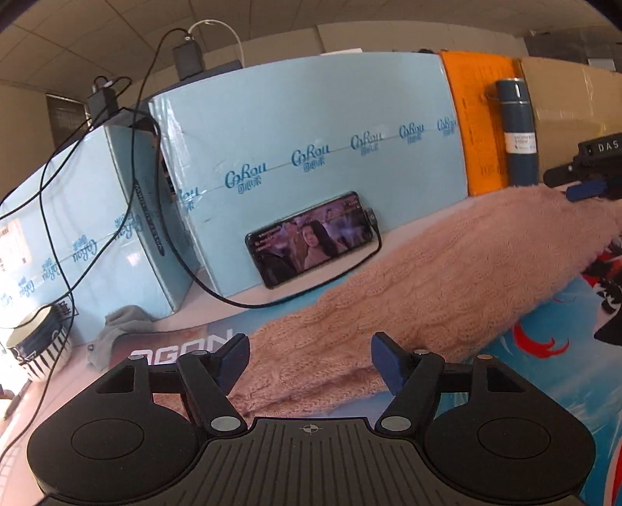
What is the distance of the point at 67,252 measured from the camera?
0.305 m

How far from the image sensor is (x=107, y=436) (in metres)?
0.046

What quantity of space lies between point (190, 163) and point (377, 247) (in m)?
0.265

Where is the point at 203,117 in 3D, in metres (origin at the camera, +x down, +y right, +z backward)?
(-0.179, -0.128, -0.293)

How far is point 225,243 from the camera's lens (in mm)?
348

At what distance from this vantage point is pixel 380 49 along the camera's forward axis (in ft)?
10.697

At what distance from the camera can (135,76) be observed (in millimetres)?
2704

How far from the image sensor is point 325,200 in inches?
14.80

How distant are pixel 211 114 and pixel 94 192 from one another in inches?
7.15

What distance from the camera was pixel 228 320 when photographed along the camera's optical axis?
1.032 feet

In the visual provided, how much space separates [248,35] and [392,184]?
3.958m

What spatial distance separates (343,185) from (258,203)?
0.384 ft

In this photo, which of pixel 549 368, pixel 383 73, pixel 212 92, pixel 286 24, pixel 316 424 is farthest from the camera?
pixel 286 24

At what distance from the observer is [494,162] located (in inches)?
18.29

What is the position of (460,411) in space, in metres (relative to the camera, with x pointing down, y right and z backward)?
(0.036, 0.037, -0.060)

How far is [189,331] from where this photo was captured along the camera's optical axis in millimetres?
309

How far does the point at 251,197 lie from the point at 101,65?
351.9 centimetres

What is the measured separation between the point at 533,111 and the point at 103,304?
2.786 feet

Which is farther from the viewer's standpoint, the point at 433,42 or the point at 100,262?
the point at 433,42

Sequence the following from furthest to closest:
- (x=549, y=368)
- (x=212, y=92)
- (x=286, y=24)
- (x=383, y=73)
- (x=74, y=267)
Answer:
1. (x=286, y=24)
2. (x=383, y=73)
3. (x=74, y=267)
4. (x=212, y=92)
5. (x=549, y=368)

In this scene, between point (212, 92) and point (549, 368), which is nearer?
point (549, 368)

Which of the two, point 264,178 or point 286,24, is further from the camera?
point 286,24

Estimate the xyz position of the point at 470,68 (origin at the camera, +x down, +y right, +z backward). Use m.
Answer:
(-0.379, 0.299, -0.390)
